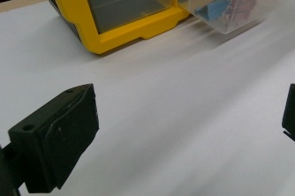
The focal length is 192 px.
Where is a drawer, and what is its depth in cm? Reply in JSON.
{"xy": [231, 5], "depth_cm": 20.8}
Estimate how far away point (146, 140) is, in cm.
15.9
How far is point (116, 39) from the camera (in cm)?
22.9
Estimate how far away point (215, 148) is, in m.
0.156
